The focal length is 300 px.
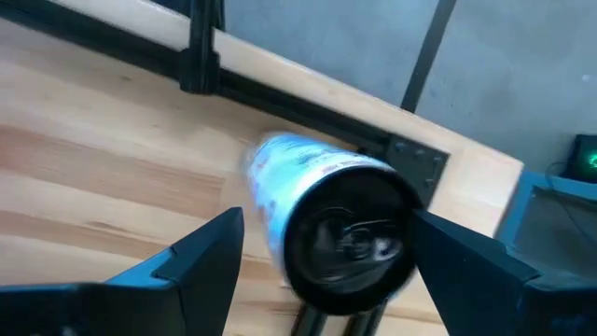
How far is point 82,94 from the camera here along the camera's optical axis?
20.8 cm

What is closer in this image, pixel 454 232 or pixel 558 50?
pixel 454 232

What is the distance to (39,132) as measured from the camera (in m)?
0.205

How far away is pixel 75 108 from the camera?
20.8 cm

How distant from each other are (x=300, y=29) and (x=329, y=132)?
36.40 inches

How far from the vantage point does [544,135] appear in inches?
55.43

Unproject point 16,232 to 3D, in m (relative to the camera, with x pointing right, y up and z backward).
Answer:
(-0.205, -0.045, -0.214)

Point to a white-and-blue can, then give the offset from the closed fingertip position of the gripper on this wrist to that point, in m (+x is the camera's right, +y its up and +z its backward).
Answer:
(337, 219), offset (0.001, 0.000, -0.002)

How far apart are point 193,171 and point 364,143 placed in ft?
0.458

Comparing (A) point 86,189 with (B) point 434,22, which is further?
(B) point 434,22

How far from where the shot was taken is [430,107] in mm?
1227

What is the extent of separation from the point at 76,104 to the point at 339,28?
1.024m

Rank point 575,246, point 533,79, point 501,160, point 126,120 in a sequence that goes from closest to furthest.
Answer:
point 126,120 → point 501,160 → point 575,246 → point 533,79

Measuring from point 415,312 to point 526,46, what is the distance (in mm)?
1454

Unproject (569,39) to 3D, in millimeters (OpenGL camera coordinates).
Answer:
(1179, 579, -1339)

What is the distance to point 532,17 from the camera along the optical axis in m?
1.267

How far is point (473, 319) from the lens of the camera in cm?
7.2

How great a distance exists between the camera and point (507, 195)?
32.5 cm
